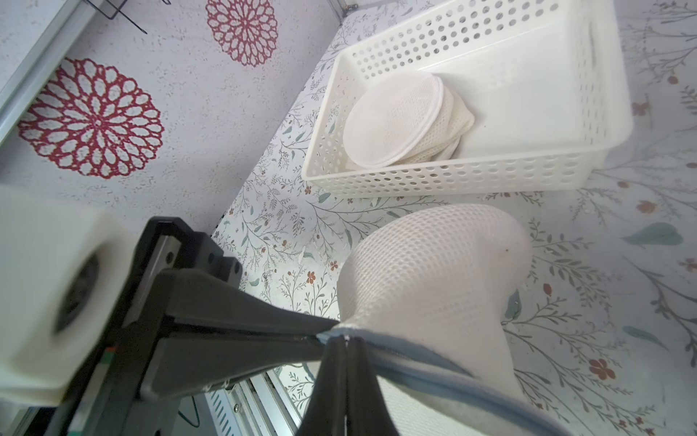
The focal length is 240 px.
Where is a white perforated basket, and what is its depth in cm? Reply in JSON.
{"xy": [528, 58], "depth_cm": 32.7}
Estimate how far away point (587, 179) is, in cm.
23.1
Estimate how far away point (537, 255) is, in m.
0.246
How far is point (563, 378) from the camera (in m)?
0.205
